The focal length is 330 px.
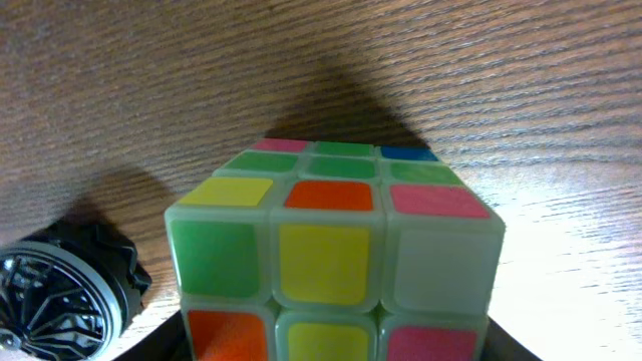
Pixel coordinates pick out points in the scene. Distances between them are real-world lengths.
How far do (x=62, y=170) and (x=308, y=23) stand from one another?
0.106 meters

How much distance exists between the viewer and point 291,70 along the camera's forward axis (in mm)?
101

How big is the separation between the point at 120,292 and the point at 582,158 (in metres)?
0.160

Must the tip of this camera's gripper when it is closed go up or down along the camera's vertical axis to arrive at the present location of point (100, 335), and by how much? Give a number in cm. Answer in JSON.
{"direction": "down", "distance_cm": 2.0}

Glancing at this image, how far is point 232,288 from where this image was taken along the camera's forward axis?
6.0 cm

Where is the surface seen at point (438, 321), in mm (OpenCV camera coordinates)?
(22, 26, 59)

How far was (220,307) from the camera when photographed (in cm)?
6.2

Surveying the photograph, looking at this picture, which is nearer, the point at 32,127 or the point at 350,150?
the point at 350,150

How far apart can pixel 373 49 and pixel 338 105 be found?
1.9 cm

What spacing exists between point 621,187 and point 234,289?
0.117 meters

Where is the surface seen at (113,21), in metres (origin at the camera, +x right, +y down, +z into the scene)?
(-0.065, -0.050, 0.102)

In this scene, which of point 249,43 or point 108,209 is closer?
point 249,43

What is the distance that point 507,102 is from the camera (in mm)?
96

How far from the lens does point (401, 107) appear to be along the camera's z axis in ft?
0.328

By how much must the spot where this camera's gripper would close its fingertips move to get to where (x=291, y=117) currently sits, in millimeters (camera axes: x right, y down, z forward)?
(-8, -55, 10)

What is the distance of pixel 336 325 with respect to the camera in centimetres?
6.1

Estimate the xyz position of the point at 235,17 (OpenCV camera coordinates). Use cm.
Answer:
(-2.5, -4.9, 9.8)

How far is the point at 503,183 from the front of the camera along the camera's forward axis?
10.4 centimetres

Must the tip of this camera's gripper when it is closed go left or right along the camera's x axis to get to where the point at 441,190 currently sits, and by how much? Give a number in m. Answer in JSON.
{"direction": "right", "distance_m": 0.026}

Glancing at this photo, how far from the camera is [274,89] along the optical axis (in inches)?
4.05

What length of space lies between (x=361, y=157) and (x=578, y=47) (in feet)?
0.222

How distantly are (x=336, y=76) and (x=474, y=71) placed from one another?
0.041 m

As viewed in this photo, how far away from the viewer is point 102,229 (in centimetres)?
12.6

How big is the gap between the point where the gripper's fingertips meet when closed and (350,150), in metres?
0.044
